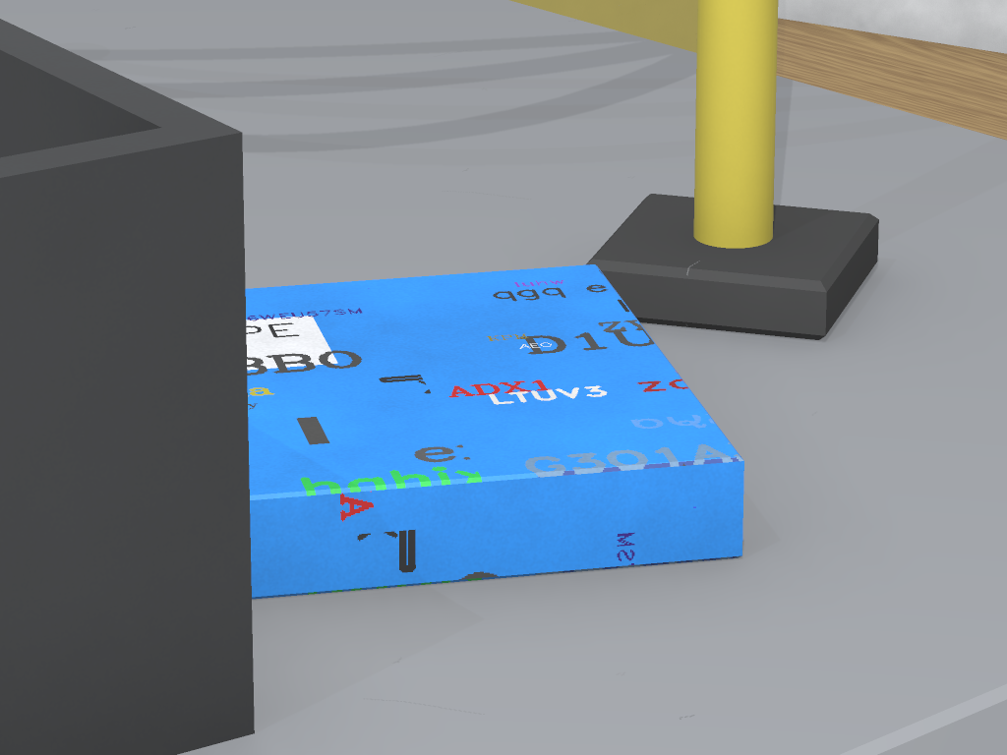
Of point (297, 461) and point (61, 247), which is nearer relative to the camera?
point (61, 247)

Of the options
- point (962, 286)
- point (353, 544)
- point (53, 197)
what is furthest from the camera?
point (962, 286)

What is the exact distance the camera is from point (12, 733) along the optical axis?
2.661ft

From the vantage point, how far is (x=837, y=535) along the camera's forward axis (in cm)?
93.7

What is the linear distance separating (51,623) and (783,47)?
3.533m

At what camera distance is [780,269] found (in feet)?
3.466

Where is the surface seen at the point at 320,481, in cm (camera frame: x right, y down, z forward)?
(-3.8, 2.1, 90.4)

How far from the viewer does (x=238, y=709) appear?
83.9 centimetres

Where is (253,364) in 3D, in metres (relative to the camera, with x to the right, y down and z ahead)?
(-0.055, -0.003, 0.970)

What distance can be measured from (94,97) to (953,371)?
0.926ft

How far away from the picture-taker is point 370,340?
98.5cm

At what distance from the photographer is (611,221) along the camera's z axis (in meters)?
1.140

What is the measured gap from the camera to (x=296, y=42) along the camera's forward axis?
129.9 centimetres

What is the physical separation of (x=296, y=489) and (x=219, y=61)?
40.0 cm

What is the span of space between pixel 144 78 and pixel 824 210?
25.0 centimetres

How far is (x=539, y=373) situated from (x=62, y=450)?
0.617ft

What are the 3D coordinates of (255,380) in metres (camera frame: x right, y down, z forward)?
(-0.054, 0.001, 0.960)

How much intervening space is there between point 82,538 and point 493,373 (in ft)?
0.581

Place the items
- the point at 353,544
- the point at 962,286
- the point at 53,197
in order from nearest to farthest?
the point at 53,197 < the point at 353,544 < the point at 962,286

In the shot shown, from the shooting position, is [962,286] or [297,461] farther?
[962,286]

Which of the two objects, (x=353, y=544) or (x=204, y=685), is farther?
(x=353, y=544)

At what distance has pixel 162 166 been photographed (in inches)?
31.26

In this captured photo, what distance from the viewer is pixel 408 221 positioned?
1140 millimetres
